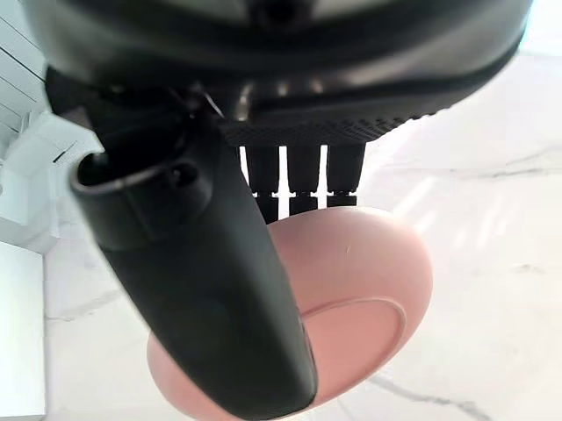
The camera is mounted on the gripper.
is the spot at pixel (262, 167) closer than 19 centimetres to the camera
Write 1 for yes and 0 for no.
1
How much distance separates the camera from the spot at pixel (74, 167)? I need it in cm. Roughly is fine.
5 centimetres
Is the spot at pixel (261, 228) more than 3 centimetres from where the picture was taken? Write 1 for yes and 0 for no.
1
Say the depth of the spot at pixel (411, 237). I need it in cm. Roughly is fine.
11 centimetres
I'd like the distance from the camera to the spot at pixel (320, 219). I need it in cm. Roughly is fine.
10 centimetres
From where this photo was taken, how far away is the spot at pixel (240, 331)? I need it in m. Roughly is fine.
0.06 metres
